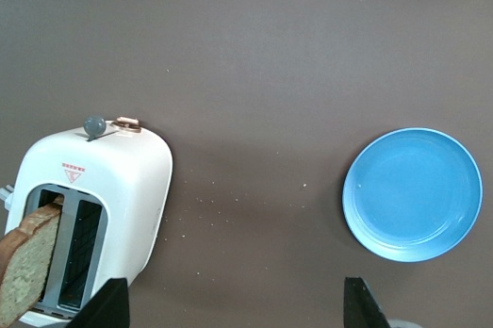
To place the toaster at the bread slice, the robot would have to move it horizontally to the left in the image.
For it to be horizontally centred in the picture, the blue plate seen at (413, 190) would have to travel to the left.
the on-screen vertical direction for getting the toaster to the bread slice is down
